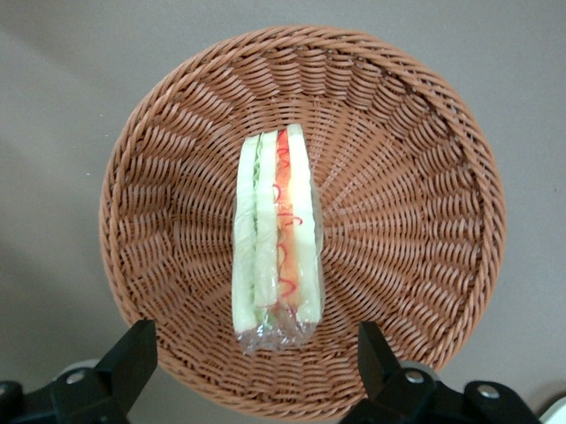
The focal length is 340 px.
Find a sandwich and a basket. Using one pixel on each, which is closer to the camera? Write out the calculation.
Sandwich: at (276, 238), depth ~ 20.2 cm
Basket: at (416, 222), depth ~ 28.3 cm
Depths: 20.2 < 28.3
Closer: sandwich
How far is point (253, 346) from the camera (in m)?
0.179
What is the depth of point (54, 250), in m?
0.317
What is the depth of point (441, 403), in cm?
9.9
